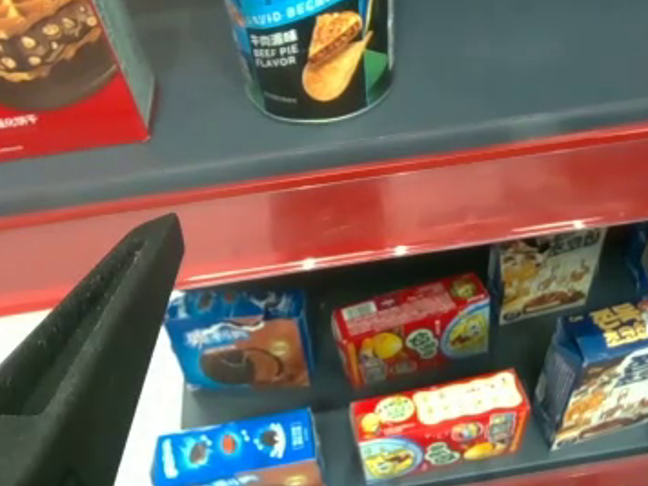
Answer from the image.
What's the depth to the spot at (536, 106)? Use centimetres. 24.2 centimetres
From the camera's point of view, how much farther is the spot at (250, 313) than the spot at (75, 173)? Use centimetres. 34.0 centimetres
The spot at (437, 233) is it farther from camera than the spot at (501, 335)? No
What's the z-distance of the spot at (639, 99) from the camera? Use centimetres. 23.5 centimetres
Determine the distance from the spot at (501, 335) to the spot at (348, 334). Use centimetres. 18.4 centimetres
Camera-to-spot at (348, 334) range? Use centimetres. 57.4 centimetres
